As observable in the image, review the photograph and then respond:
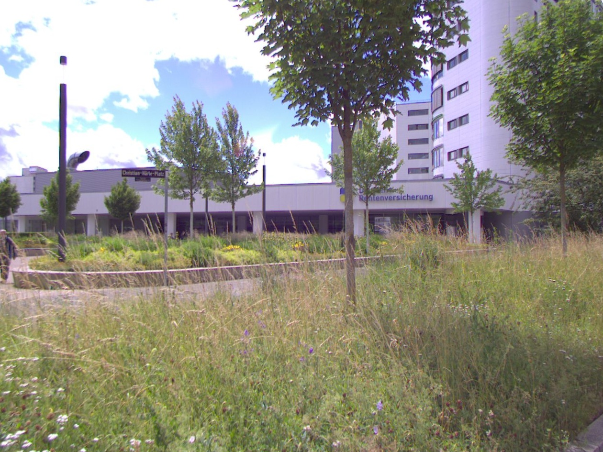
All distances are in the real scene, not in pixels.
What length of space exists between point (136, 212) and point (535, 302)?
49.4 m

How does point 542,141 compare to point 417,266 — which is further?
point 542,141

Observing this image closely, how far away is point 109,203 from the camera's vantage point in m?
40.4

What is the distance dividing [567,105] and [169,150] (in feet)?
51.4

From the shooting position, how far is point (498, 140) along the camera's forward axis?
47.2 meters

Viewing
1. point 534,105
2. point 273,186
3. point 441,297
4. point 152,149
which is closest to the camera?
point 441,297

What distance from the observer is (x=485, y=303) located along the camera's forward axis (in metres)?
6.77

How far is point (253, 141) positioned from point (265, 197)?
73.0 ft

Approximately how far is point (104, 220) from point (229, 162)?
123ft

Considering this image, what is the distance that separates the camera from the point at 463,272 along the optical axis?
8058mm

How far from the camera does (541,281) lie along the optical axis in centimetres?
713

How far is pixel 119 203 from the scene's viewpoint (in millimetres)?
40442

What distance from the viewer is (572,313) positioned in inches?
254

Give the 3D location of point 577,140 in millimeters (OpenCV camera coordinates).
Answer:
(6647, -1996, 12124)

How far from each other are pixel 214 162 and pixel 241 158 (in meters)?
3.05

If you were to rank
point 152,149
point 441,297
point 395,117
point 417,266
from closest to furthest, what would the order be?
point 395,117 → point 441,297 → point 417,266 → point 152,149

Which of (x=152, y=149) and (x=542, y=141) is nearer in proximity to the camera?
(x=542, y=141)

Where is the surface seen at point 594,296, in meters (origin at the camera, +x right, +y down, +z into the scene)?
(4.22, 0.99, 7.27)

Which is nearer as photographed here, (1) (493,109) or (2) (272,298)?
(2) (272,298)

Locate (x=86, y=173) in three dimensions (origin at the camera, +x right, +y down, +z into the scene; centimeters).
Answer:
(-2826, -662, 6041)

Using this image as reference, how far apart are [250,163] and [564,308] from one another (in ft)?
59.0

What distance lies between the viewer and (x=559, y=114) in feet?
36.6

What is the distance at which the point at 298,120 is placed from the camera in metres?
6.12
